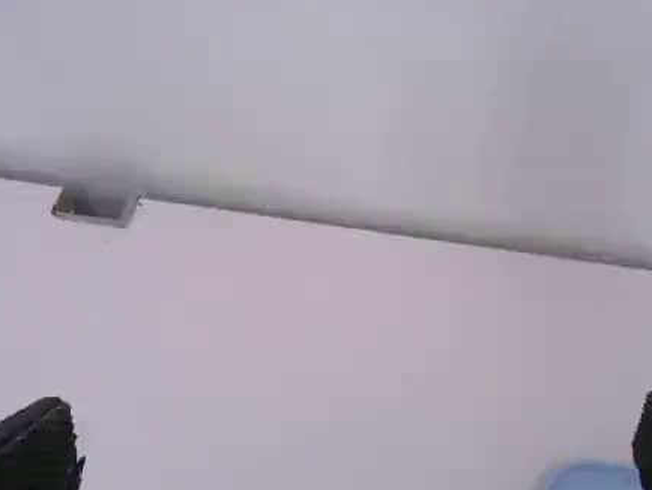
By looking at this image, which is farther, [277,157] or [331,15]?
[277,157]

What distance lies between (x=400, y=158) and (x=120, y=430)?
26.8 centimetres

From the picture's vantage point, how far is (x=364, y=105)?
1.325 ft

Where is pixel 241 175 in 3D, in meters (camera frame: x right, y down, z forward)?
(-0.069, -0.058, 0.488)

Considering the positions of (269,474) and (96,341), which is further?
(96,341)

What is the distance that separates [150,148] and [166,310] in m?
0.133

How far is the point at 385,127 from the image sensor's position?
417 millimetres

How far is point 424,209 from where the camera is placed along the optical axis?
484 millimetres

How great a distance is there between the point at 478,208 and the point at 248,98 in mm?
201

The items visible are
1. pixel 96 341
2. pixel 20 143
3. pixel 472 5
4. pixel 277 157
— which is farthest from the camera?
pixel 20 143

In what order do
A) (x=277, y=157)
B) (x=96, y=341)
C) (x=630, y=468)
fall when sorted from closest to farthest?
(x=630, y=468)
(x=96, y=341)
(x=277, y=157)

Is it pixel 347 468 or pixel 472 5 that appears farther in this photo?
pixel 347 468

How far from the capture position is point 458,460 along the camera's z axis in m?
0.385

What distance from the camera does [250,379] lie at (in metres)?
0.414

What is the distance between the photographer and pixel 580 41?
333mm

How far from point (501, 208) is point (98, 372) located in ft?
1.059

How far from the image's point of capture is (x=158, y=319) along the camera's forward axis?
1.436ft

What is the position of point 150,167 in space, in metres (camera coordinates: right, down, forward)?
(-0.146, -0.065, 0.498)

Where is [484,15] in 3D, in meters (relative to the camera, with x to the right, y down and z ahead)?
(0.092, -0.133, 0.331)

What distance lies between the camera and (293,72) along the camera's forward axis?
39.1cm

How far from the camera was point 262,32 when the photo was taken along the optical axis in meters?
0.367

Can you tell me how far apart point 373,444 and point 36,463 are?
1.072ft

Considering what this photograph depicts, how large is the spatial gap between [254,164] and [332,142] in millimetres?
73
